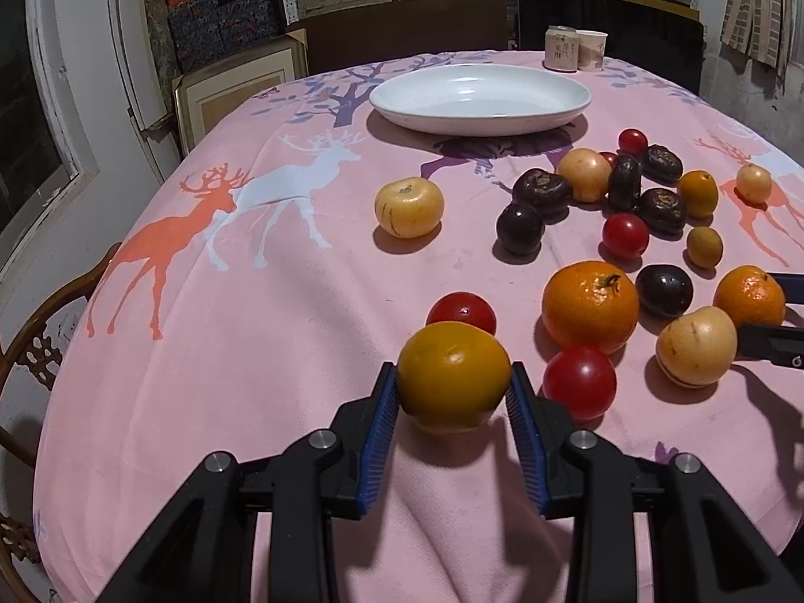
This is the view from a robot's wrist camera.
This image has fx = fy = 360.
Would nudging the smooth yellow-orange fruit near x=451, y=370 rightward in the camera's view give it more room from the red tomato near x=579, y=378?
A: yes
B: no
B

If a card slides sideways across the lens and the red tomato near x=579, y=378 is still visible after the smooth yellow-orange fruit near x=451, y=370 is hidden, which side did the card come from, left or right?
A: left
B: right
A

